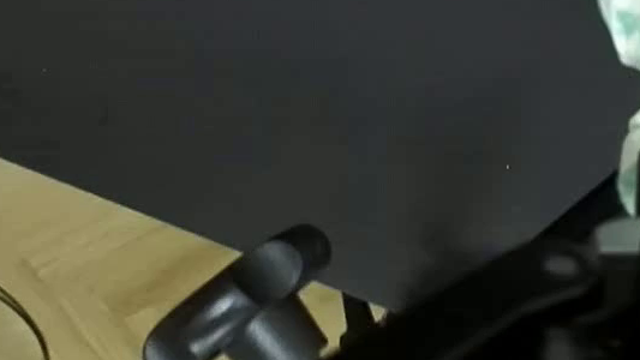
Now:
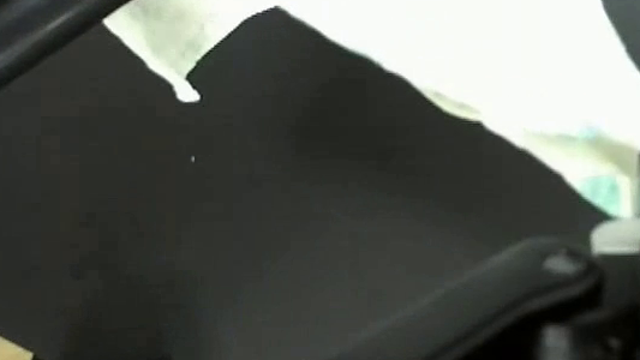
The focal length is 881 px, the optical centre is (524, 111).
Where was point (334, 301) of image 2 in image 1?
hidden
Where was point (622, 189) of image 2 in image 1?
moved
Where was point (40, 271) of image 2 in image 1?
[379, 247]
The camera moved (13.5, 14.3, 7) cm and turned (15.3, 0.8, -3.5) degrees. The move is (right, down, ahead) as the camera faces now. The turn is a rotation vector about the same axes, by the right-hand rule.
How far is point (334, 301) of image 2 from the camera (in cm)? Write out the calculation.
In image 1: hidden, so can't triangulate
Depth by eye: about 41.3 cm
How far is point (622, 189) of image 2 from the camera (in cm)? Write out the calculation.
In image 1: it moved, so can't triangulate
Depth by eye: about 16.4 cm
